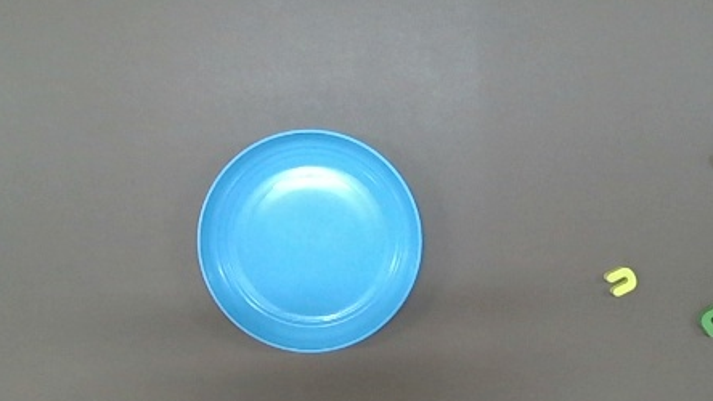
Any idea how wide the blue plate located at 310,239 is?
Approximately 19.7 cm.
